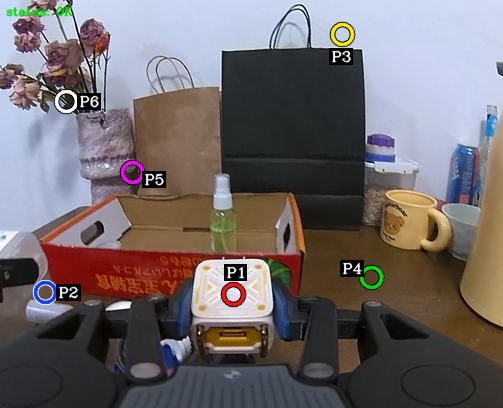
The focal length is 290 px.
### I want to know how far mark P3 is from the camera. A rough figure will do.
0.52 meters

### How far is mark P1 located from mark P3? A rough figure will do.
0.60 meters

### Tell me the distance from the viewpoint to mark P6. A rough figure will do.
0.53 meters

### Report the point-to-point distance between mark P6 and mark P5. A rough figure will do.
0.24 meters

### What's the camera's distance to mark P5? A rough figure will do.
0.64 meters

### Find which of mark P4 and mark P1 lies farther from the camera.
Mark P4

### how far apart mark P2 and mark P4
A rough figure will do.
0.44 meters

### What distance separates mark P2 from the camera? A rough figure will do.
0.32 meters

